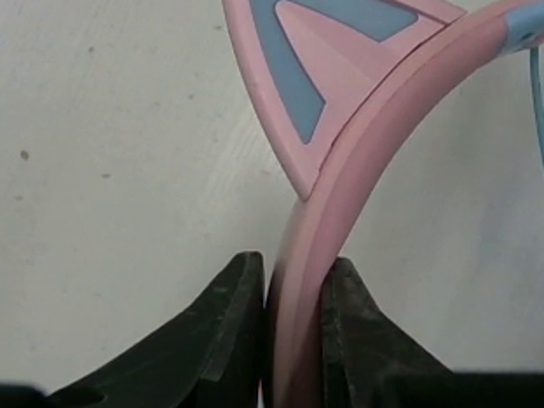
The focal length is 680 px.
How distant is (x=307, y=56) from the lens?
0.132 metres

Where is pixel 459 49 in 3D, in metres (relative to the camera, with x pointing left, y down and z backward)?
(-0.038, -0.032, -0.135)

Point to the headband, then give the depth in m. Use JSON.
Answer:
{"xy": [358, 142], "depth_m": 0.128}

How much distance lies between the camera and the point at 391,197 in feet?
1.282

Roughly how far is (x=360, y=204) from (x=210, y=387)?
0.060m

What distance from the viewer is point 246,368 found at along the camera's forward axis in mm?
109

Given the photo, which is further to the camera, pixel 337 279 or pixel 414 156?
pixel 414 156

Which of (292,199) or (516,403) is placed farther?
(292,199)

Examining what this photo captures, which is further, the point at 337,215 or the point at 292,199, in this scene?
the point at 292,199

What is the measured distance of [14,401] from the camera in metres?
0.038

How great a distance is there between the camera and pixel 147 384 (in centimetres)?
8.1

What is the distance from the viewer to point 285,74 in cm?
13.0

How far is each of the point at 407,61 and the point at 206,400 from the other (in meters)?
0.084

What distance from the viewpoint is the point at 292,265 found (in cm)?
12.6

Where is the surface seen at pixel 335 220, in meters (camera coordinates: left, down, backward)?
(-0.012, 0.003, -0.127)

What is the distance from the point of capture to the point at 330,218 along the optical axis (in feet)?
0.414

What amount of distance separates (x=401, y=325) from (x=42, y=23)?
0.268 m

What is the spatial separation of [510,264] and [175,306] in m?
0.195
